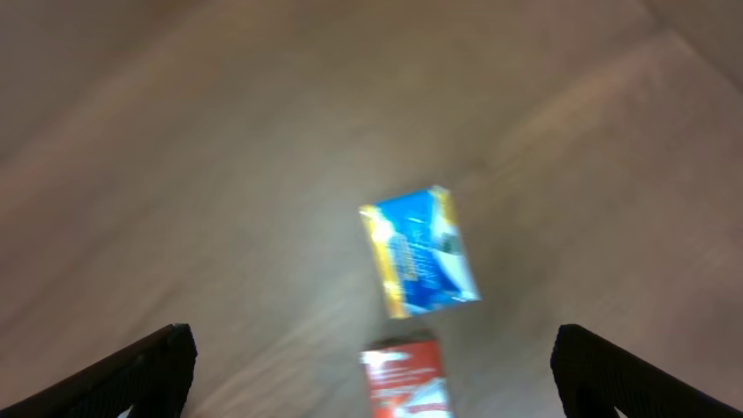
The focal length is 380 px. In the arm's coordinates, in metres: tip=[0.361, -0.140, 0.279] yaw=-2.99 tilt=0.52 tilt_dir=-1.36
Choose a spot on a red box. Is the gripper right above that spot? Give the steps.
Red box: at (406, 381)
Going straight down, the gripper lands at: (379, 267)
Offset right in the image ≈ 0.025 m
Offset up in the image ≈ -0.101 m
Image right, in the arm's axes = (cos(yaw), sin(yaw)) = (cos(-2.99), sin(-2.99)) = (-0.989, -0.151)
Image up, in the arm's axes = (-sin(yaw), cos(yaw)) = (0.151, -0.989)
Move = offset right × image right + offset up × image up = 0.025 × (-0.989, -0.151) + (-0.101) × (0.151, -0.989) = (-0.040, 0.096) m
Target = tip + move = (0.361, -0.140) + (-0.040, 0.096) = (0.321, -0.044) m
Length of the move = √((-0.040)² + 0.096²) = 0.104 m
Lined up (within 0.02 m)? 0.104 ≥ 0.02, so no
